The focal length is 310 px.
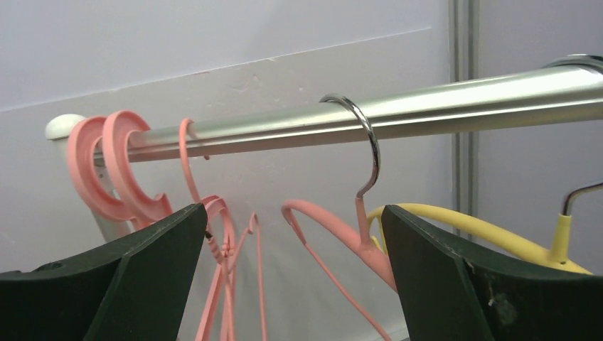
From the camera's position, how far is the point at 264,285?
53.9 centimetres

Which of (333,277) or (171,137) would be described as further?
(333,277)

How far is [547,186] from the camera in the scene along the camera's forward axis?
16.72 inches

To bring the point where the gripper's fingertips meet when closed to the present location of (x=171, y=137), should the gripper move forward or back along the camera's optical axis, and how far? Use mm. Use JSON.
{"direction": "forward", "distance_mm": 33}

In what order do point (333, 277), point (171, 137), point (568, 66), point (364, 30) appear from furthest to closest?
point (333, 277), point (364, 30), point (171, 137), point (568, 66)

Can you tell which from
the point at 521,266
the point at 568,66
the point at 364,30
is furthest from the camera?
the point at 364,30

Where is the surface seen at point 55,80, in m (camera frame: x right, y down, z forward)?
(-0.308, -0.120, 0.387)

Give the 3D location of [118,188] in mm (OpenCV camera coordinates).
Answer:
(-116, 9, 197)

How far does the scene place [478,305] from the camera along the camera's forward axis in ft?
0.23

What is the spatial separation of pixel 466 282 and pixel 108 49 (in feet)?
1.53

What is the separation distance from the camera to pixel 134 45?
0.40 meters

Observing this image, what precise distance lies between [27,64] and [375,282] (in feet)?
2.09

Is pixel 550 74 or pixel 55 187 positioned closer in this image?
pixel 550 74

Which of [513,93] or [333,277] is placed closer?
[513,93]

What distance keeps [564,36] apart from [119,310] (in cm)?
61.4

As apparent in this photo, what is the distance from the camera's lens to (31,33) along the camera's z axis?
368 millimetres

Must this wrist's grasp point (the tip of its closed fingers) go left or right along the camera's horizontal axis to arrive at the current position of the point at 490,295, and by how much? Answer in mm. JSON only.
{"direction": "right", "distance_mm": 45}

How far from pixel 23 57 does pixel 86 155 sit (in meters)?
0.28

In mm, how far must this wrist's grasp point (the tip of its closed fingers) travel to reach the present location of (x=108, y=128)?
136

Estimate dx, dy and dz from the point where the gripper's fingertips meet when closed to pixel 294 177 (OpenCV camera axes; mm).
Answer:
(-2, -13, 346)

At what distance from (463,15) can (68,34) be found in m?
0.55

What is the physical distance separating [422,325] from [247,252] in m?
0.44

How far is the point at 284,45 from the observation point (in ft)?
1.43

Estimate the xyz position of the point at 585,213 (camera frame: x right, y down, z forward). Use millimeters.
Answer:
(365, 50, 386)

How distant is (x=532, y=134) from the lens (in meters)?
0.43

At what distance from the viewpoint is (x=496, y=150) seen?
1.616 ft

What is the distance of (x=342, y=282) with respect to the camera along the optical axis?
57.8 centimetres
